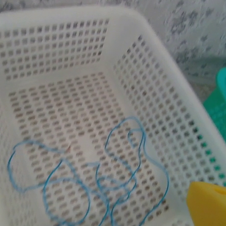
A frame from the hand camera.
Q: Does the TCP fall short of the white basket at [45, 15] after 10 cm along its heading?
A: Yes.
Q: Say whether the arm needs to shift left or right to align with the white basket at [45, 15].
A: It's left for the white basket at [45, 15].
